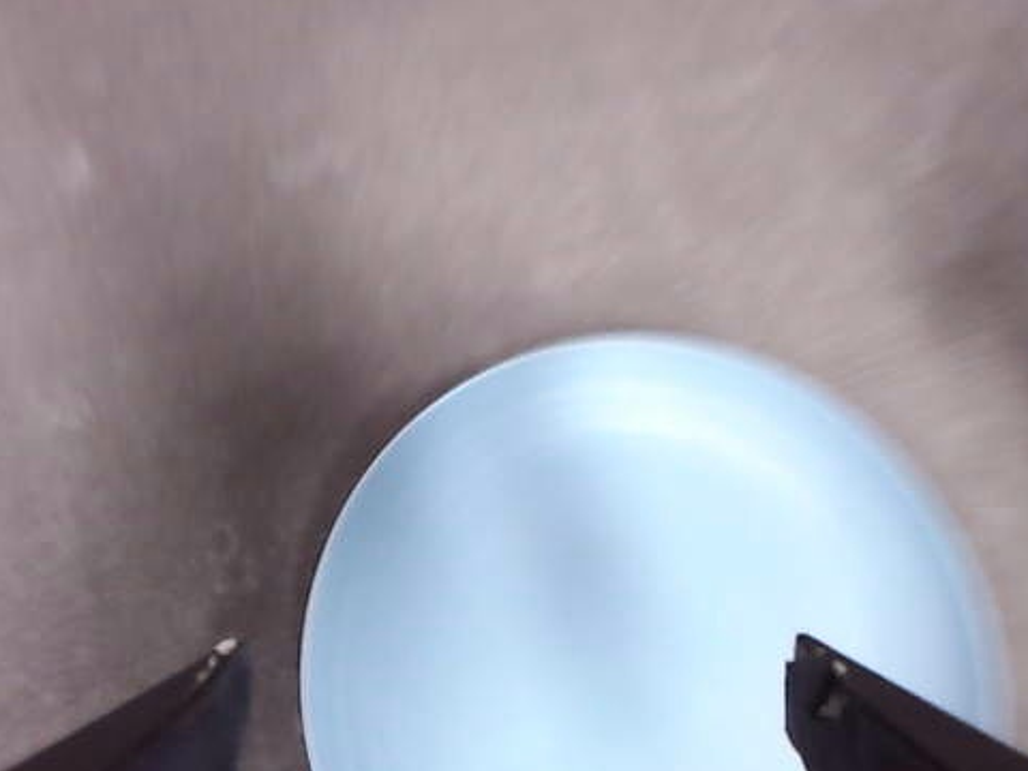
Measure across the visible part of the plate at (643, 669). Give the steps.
Physical span ≈ 21.3 cm
Opposite edges: (300, 660), (1001, 660)
Apparent span = 1001 - 300 = 701 px
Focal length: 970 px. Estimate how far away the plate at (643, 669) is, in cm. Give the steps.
Distance from the camera = focal length * physical span / apparent span = 970 * 21.3 / 701 = 29.5 cm
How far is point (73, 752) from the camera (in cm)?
9.9
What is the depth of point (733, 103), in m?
0.363
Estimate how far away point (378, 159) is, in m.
0.336
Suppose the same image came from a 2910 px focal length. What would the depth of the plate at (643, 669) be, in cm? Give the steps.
Distance from the camera = focal length * physical span / apparent span = 2910 * 21.3 / 701 = 88.4 cm
